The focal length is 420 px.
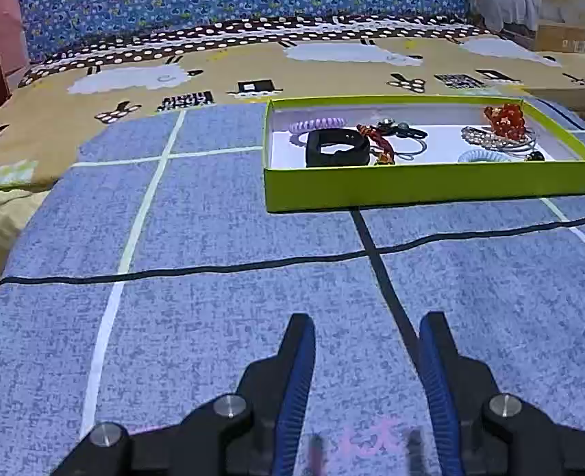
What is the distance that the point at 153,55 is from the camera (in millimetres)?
1060

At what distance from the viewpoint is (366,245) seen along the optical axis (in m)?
0.259

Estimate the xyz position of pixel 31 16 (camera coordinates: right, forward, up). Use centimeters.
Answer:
(-95.1, 111.0, 73.0)

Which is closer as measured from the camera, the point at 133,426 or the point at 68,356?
the point at 133,426

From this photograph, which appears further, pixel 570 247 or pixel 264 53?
pixel 264 53

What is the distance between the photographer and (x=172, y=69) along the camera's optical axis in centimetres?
92.7

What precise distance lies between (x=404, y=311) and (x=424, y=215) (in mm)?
92

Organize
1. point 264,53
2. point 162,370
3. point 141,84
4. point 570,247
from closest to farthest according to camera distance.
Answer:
1. point 162,370
2. point 570,247
3. point 141,84
4. point 264,53

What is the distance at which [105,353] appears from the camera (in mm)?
197

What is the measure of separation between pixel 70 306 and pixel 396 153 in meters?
0.285

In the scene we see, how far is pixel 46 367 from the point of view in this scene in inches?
7.36

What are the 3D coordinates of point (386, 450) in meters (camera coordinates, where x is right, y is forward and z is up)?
(0.034, 0.149, -0.085)

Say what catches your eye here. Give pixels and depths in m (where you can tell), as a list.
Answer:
- pale-blue coil [482,157]
- lilac coil tie [318,124]
- bed [207,315]: 0.218 m
- lime-green tray [429,181]: 0.283 m

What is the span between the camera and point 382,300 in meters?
0.220

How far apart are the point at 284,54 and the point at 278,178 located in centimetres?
81.6

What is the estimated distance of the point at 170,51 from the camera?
106.9cm

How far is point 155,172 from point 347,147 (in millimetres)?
172

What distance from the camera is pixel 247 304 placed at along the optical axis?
22.4 cm
